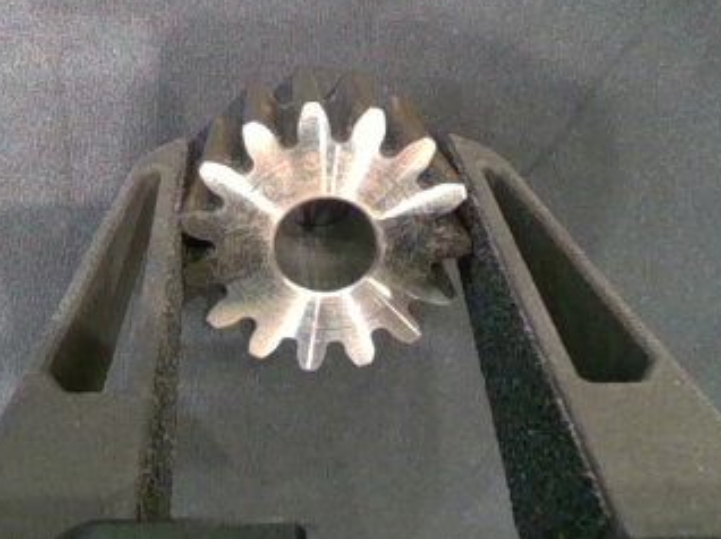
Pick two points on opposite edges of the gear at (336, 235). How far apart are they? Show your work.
Actual size ≈ 3.7 cm
Opposite edges: (185, 216), (439, 249)
Size in the image = sqrt((439 - 185)^2 + (249 - 216)^2) = 256 px
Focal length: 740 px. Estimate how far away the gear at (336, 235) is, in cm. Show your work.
Distance from the camera = focal length * actual size / size in the image = 740 * 3.7 / 256 = 10.7 cm
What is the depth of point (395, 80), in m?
0.119
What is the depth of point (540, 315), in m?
0.083
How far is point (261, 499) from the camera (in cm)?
15.7
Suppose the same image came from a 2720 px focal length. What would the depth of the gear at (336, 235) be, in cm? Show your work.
Distance from the camera = focal length * actual size / size in the image = 2720 * 3.7 / 256 = 39.3 cm
